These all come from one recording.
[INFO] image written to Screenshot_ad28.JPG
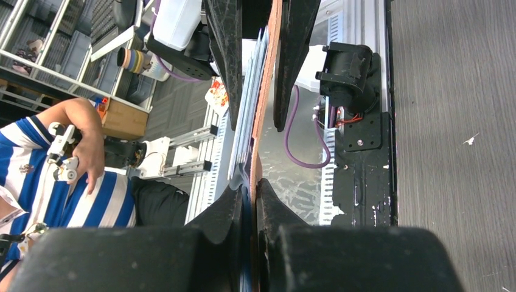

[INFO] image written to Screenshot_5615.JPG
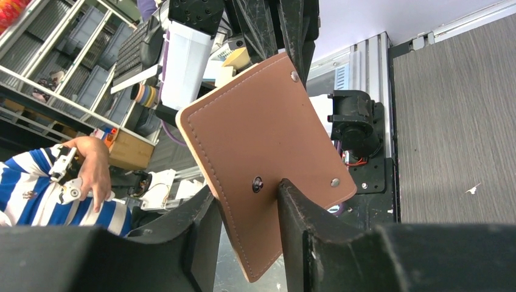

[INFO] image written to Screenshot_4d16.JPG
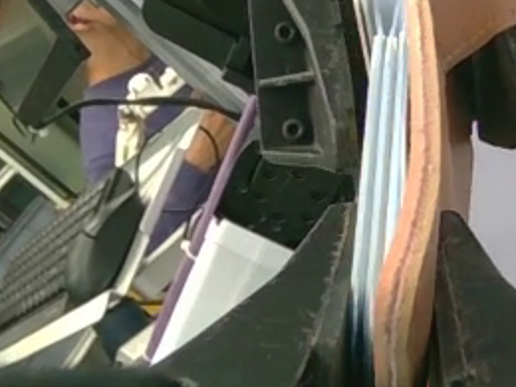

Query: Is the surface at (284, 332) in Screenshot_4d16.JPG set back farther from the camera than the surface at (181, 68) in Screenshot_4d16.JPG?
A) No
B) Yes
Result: A
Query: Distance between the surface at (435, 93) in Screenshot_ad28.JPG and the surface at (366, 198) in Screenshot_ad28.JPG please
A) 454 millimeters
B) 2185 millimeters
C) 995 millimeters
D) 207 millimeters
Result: D
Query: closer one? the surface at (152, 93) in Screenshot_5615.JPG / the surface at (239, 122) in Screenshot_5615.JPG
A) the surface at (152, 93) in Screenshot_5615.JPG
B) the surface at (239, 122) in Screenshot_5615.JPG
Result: B
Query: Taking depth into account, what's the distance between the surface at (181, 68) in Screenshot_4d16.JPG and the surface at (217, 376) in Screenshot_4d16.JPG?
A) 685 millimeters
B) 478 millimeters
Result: A
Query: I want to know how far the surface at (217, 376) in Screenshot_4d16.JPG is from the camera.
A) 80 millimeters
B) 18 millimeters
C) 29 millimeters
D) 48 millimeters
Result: A
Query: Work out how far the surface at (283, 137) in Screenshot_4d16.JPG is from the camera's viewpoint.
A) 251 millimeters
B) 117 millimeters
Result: A
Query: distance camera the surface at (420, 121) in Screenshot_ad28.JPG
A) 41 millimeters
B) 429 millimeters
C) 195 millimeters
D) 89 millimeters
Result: B
